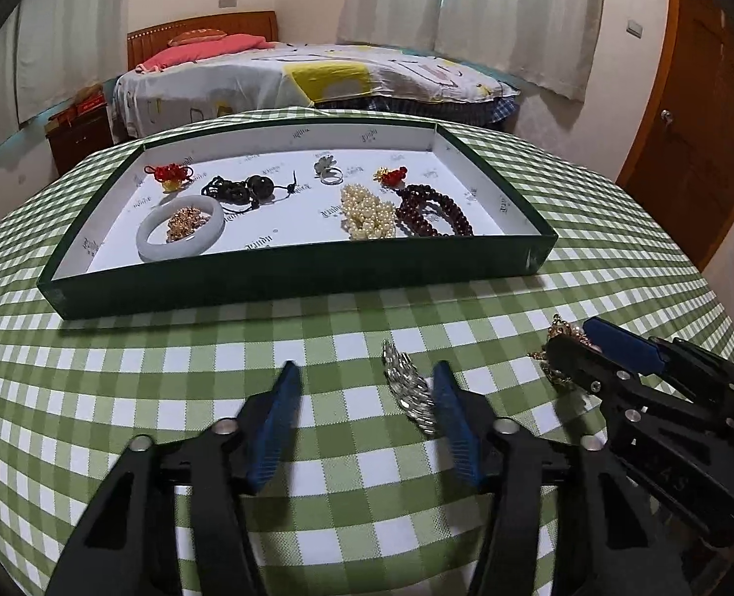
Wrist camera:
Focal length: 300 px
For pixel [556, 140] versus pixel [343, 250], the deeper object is pixel [556, 140].
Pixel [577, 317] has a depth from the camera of 0.169 m.
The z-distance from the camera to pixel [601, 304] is 0.181 m.
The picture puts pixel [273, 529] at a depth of 0.083 m.
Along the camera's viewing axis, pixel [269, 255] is 0.129 m out.
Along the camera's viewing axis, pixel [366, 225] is 0.187 m out.
